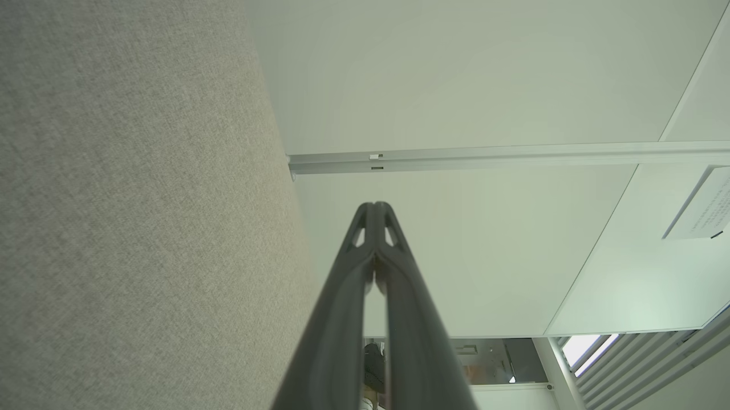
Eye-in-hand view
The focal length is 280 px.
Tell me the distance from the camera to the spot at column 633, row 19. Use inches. 20.5
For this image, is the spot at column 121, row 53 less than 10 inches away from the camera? yes
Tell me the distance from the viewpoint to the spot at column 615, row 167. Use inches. 28.9
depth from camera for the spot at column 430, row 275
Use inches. 40.4
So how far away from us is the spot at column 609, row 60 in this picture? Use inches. 22.6
